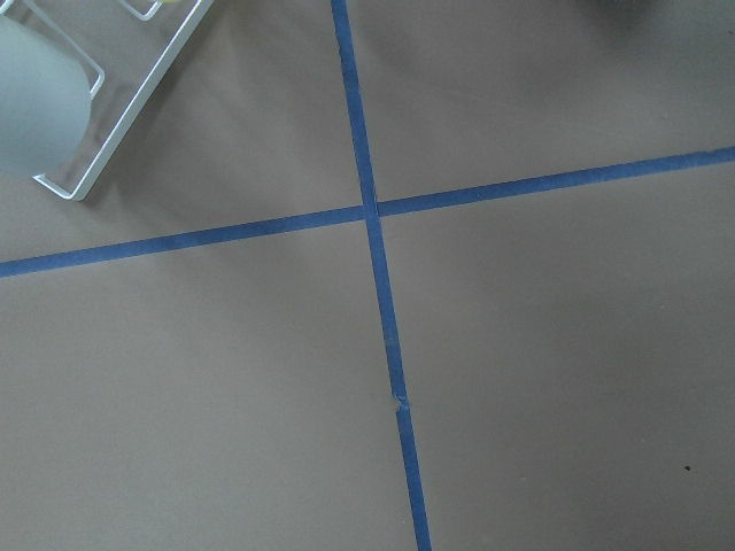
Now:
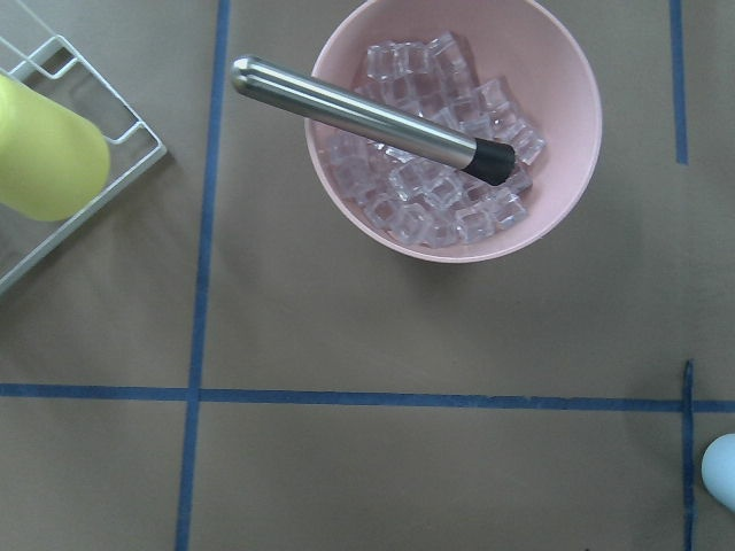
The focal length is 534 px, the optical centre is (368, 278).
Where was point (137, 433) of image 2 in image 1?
[318, 265]
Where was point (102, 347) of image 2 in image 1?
[255, 176]
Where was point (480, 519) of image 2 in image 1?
[715, 288]
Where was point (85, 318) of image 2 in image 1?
[227, 147]
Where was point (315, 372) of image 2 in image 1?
[504, 159]
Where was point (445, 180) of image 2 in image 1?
out of view
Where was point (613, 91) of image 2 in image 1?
out of view
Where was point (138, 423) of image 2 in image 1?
[316, 253]
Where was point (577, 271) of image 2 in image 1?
out of view
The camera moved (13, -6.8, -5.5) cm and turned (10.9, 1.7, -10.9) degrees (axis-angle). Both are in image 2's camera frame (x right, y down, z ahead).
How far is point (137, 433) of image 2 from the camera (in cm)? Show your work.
Match in image 1: (318, 265)
Lens distortion: small
Corrected for the turn = (318, 265) rotated by (-10.9, -1.7, 10.9) degrees = (295, 356)
Parallax in x = 295 − 137 = 158 px
Pixels from centre = 295 − 368 = -73 px
Depth = (focal length × move right − pixels from centre × move ahead) ÷ parallax = (534 × 13 − (-73) × (-5.5)) ÷ 158 = (6942 − 401.5) ÷ 158 = 6540.5 ÷ 158 = 41.4 cm
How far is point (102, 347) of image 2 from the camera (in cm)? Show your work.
Match in image 1: (255, 176)
Lens distortion: small
Corrected for the turn = (255, 176) rotated by (-10.9, -1.7, 10.9) degrees = (253, 257)
Parallax in x = 253 − 102 = 151 px
Pixels from centre = 253 − 368 = -115 px
Depth = (focal length × move right − pixels from centre × move ahead) ÷ parallax = (534 × 13 − (-115) × (-5.5)) ÷ 151 = (6942 − 632.5) ÷ 151 = 6309.5 ÷ 151 = 41.8 cm
